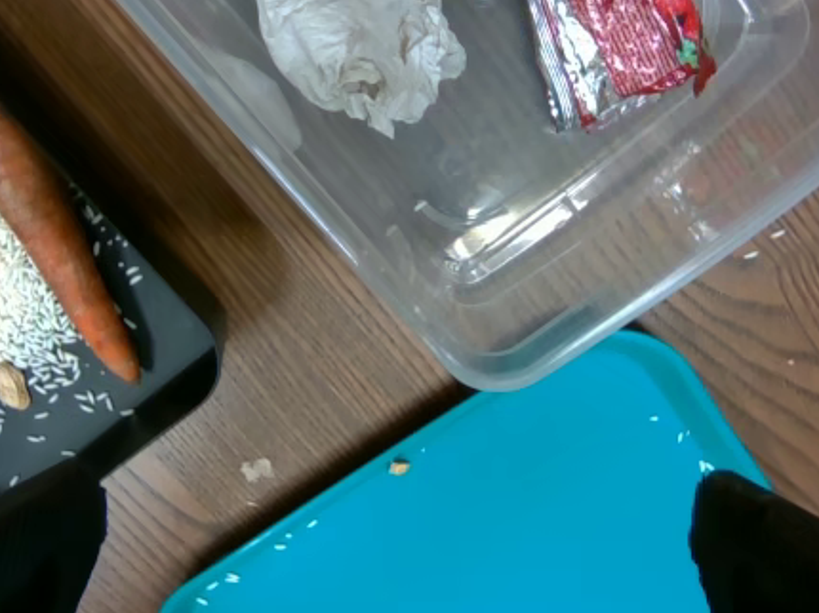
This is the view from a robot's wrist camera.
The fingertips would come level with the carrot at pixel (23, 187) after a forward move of sixteen centimetres.
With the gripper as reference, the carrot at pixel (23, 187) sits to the left.
